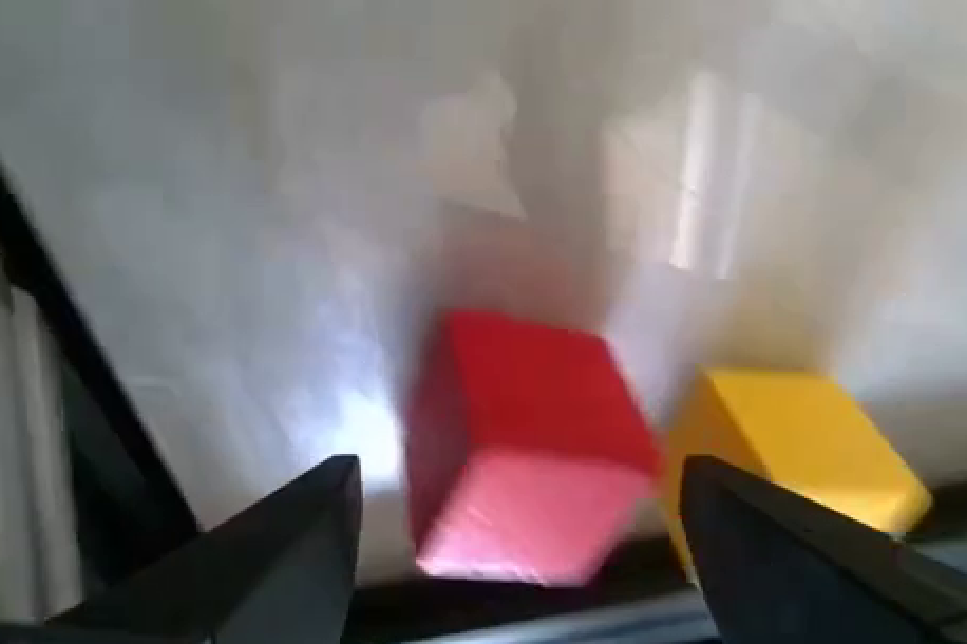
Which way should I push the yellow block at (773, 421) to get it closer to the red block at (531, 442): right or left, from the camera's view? left
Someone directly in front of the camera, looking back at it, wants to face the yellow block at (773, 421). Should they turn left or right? left
